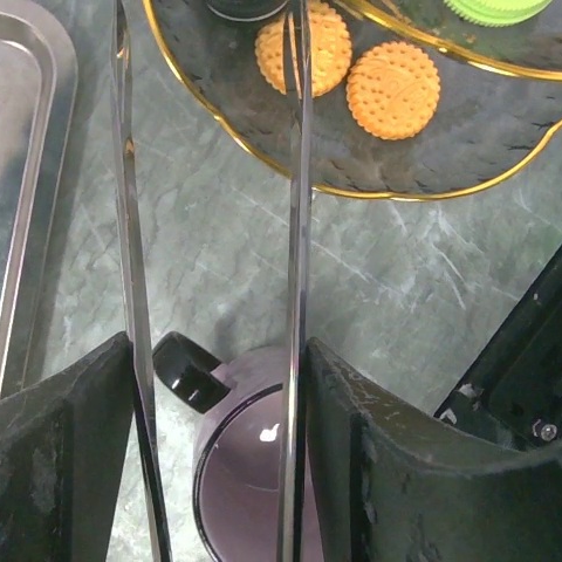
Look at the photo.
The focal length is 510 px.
gripper lateral delta to the orange biscuit at (x=395, y=84):
Right by 8.3 cm.
gripper approach offset of the orange biscuit at (x=395, y=84):
15.7 cm.
